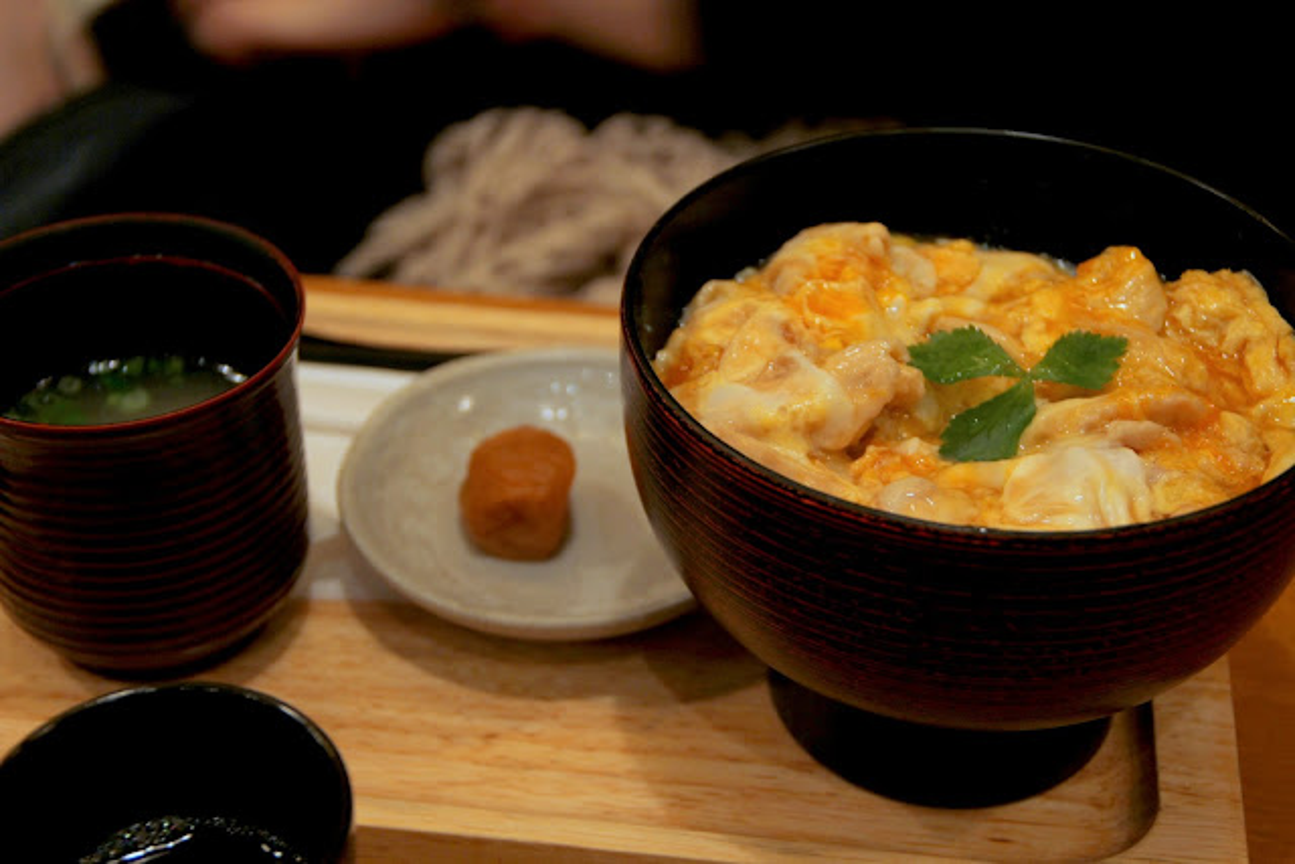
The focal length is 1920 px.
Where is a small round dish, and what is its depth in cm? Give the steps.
Location: (432, 478)
Endpoints: (371, 417), (691, 608)
Size in the image = sqrt((691 - 371)**2 + (608 - 417)**2) = 373 px
Physical size ~ 9.0 cm
Distance from the camera = focal length * physical size / size in the image = 1920 * 9.0 / 373 = 46.3 cm
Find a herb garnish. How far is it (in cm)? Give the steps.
Location: (1016, 399)
Endpoints: (929, 379), (1128, 344)
Size in the image = sqrt((1128 - 929)**2 + (379 - 344)**2) = 202 px
Physical size ~ 4.0 cm
Distance from the camera = focal length * physical size / size in the image = 1920 * 4.0 / 202 = 38.0 cm
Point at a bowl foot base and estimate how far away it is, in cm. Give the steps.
Location: (931, 751)
Endpoints: (790, 731), (1085, 763)
Size in the image = sqrt((1085 - 790)**2 + (763 - 731)**2) = 297 px
Physical size ~ 6.1 cm
Distance from the camera = focal length * physical size / size in the image = 1920 * 6.1 / 297 = 39.4 cm
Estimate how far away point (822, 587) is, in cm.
34.7
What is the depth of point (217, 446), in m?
0.394
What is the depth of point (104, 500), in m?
0.387
